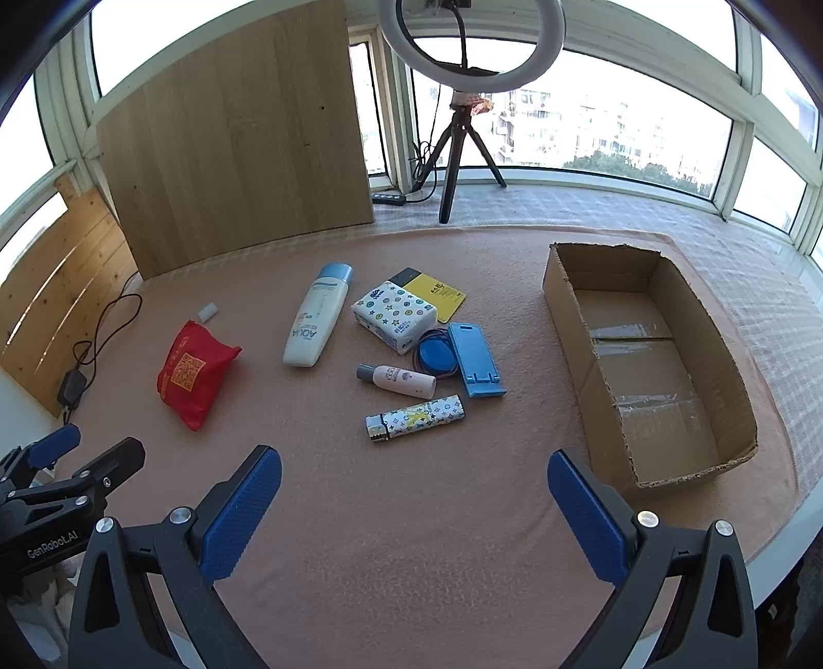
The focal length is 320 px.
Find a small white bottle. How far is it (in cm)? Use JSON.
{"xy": [312, 326], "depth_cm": 31.3}
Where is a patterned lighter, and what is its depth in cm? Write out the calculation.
Position in the image: (447, 409)
Endpoints: (368, 430), (462, 406)
Apparent size = √((462 - 368)² + (430 - 406)²) = 97 px
Real size ≈ 8.0 cm
Depth = focal length · real size / apparent size = 320 · 8.0 / 97 = 26.4 cm
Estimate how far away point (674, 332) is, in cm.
27.7
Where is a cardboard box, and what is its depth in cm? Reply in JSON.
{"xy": [667, 414], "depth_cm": 23.0}
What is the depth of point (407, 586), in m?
0.184
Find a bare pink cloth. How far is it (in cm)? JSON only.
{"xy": [424, 549], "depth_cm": 20.1}
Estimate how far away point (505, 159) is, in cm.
53.8
